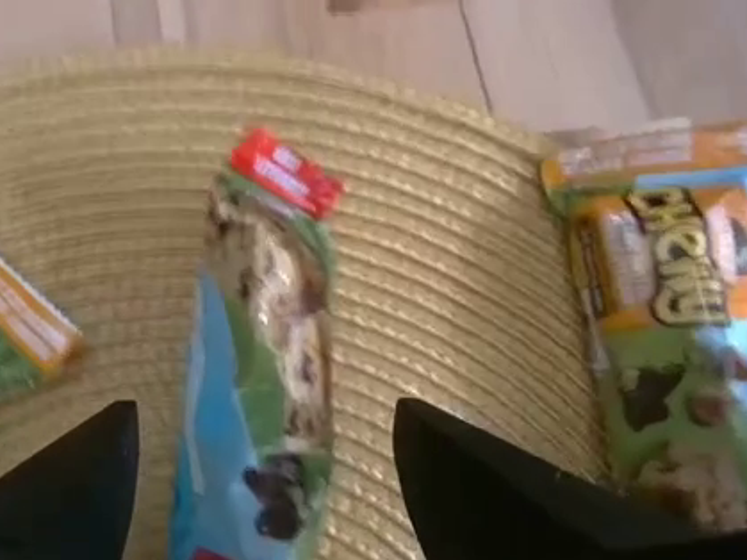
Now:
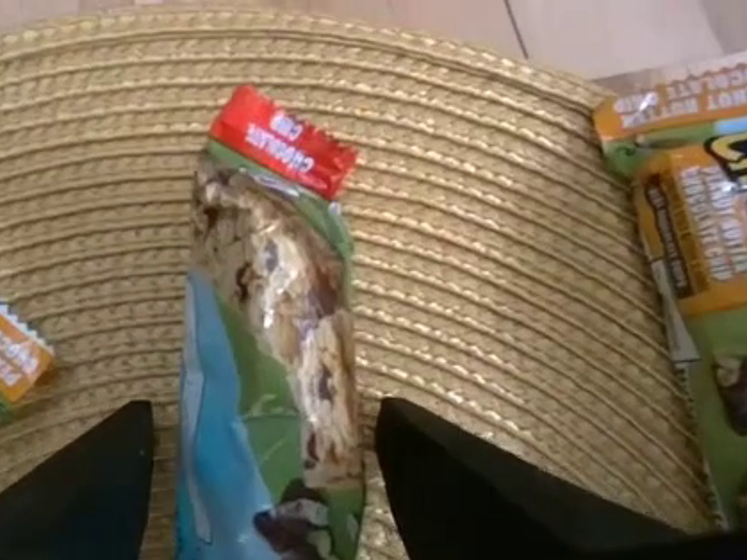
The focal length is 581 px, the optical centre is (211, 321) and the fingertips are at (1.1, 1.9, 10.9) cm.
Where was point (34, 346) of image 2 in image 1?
[65, 329]
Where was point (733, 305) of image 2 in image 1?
[635, 326]
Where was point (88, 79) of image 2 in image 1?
[119, 101]
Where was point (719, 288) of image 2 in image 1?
[625, 311]
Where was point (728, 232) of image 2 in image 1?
[634, 266]
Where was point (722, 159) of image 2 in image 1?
[635, 208]
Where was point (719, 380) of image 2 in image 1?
[622, 386]
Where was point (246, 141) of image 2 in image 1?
[254, 169]
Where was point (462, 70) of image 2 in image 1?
[436, 117]
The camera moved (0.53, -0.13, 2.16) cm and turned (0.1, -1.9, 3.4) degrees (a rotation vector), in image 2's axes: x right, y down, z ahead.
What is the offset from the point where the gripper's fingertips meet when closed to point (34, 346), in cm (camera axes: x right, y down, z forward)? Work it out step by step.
Match in image 1: (65, 329)
Lens distortion: small
Corrected for the turn = (65, 329) rotated by (-0.1, 1.9, -3.4) degrees = (86, 338)
Disparity in x = 86 − 34 = 52 px
Pixels from centre = 86 − 211 = -125 px
Depth = (focal length × move right − pixels from centre × move ahead) ÷ disparity = (581 × 0.53 − (-125) × 2.16) ÷ 52 = (307.93 − (-270)) ÷ 52 = 577.93 ÷ 52 = 11.1 cm
Right of the camera = (x − centre x) × depth ÷ focal length = (34 − 211) × 11.1 ÷ 581 = -3.4 cm
Down from the camera = (y − centre y) × depth ÷ focal length = (346 − 321) × 11.1 ÷ 581 = 0.5 cm
Offset = (right, down, depth) − fingertips = (-3.4, 0.5, 11.1) − (1.1, 1.9, 10.9) = (-4.5, -1.4, 0.2) cm
Would closing now pinch that exact spot? maybe
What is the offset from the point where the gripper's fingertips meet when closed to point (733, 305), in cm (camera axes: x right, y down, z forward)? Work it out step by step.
Match in image 1: (635, 326)
Lens distortion: small
Corrected for the turn = (635, 326) rotated by (-0.1, 1.9, -3.4) degrees = (665, 301)
Disparity in x = 665 − 733 = -68 px
Pixels from centre = 665 − 211 = 454 px
Depth = (focal length × move right − pixels from centre × move ahead) ÷ disparity = (581 × 0.53 − 454 × 2.16) ÷ (-68) = (307.93 − 980.64) ÷ (-68) = -672.71 ÷ (-68) = 9.9 cm
Right of the camera = (x − centre x) × depth ÷ focal length = (733 − 211) × 9.9 ÷ 581 = 8.9 cm
Down from the camera = (y − centre y) × depth ÷ focal length = (305 − 321) × 9.9 ÷ 581 = -0.3 cm
Offset = (right, down, depth) − fingertips = (8.9, -0.3, 9.9) − (1.1, 1.9, 10.9) = (7.8, -2.2, -1.0) cm
Would closing now pinch that exact spot? no
